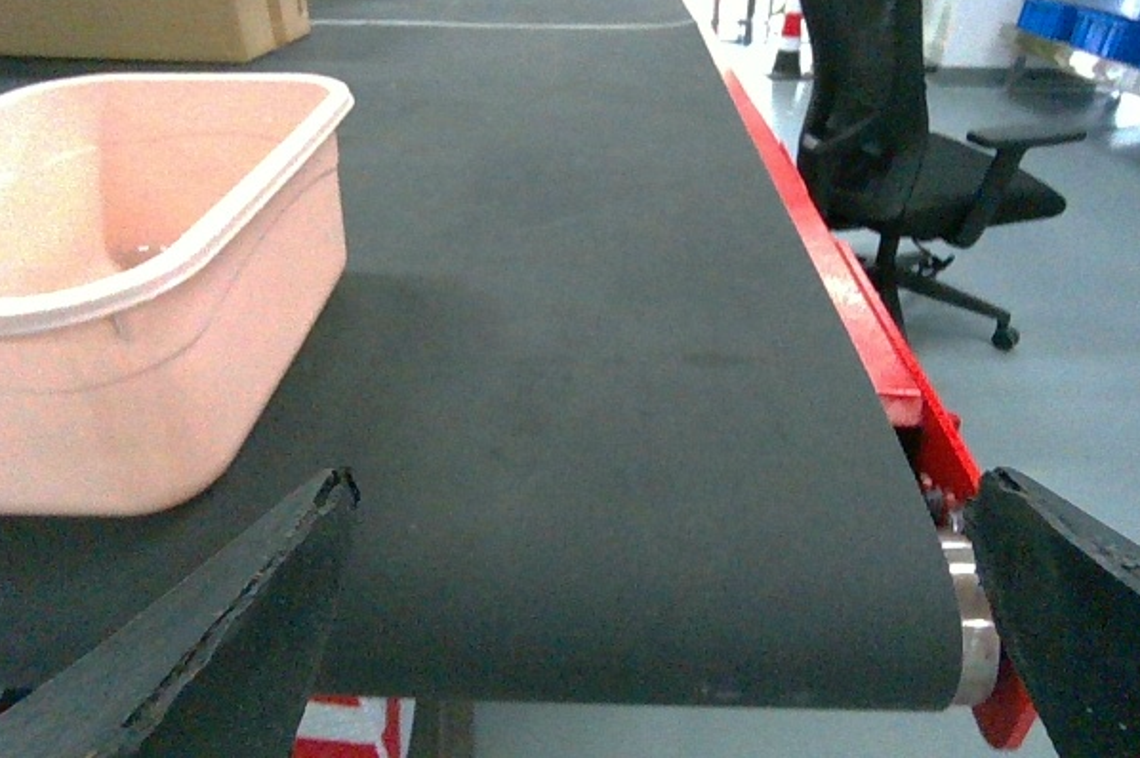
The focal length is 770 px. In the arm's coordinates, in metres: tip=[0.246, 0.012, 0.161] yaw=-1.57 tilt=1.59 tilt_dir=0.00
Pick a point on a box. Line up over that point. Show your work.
Box: pixel (138, 360)
Spot straight below the gripper: below the picture
Gap right in the picture ≈ -0.201 m
Gap up in the picture ≈ 0.192 m
Picture right, in the arm's axes = (cos(yaw), sin(yaw)) = (cos(-1.57), sin(-1.57)) = (0.001, -1.000)
Picture up, in the arm's axes = (-sin(yaw), cos(yaw)) = (1.000, 0.001)
Move = gap right × picture right + gap up × picture up = -0.201 × (0.001, -1.000) + 0.192 × (1.000, 0.001) = (0.192, 0.201) m
Target = tip + move = (0.246, 0.012) + (0.192, 0.201) = (0.438, 0.213) m
Length of the move = √(0.192² + 0.201²) = 0.278 m
Already lined up (within 0.02 m)? 0.278 ≥ 0.02, so no
